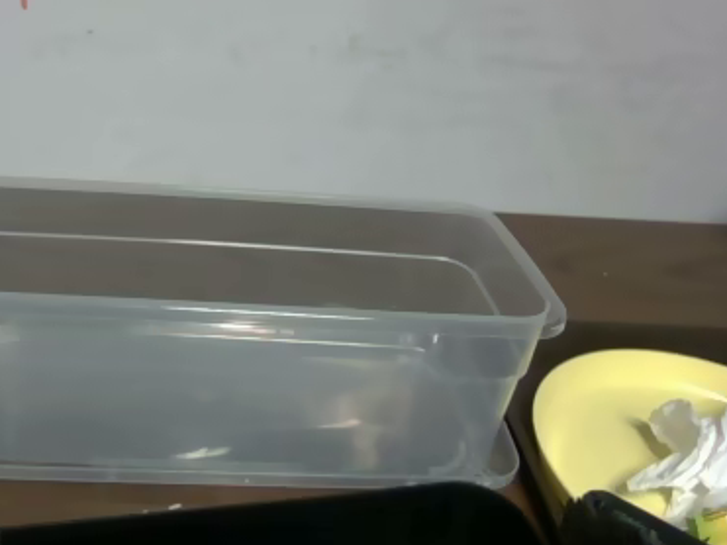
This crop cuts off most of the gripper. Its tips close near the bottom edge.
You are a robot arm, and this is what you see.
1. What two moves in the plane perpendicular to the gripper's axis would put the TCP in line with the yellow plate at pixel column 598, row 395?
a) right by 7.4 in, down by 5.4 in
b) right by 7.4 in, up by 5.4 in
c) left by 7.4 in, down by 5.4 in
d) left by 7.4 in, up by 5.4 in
a
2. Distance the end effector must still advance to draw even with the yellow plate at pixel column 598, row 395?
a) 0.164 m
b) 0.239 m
b
